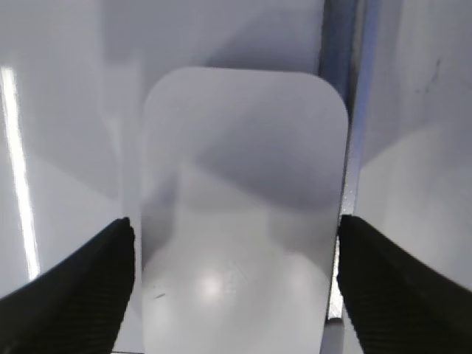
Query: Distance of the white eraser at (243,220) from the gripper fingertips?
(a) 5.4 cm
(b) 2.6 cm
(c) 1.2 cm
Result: (c)
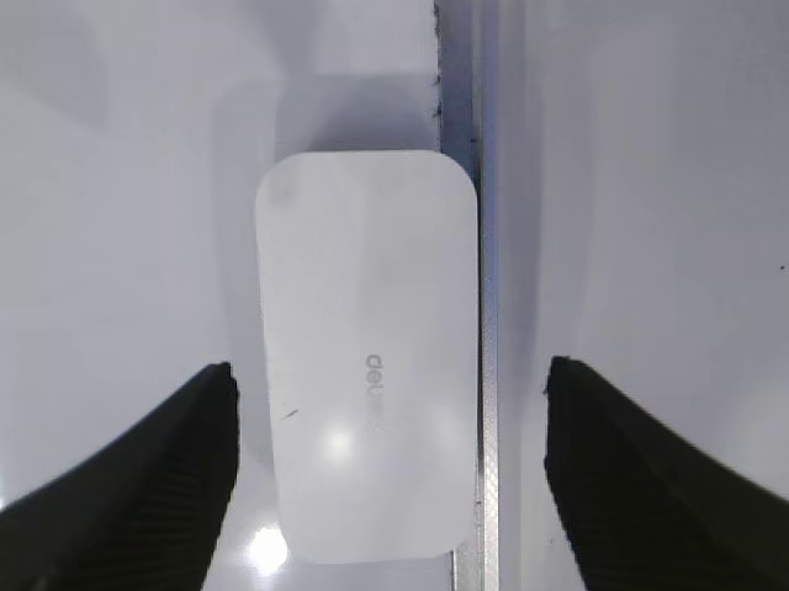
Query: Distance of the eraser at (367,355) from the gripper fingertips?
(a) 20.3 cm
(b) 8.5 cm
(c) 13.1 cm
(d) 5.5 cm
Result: (d)
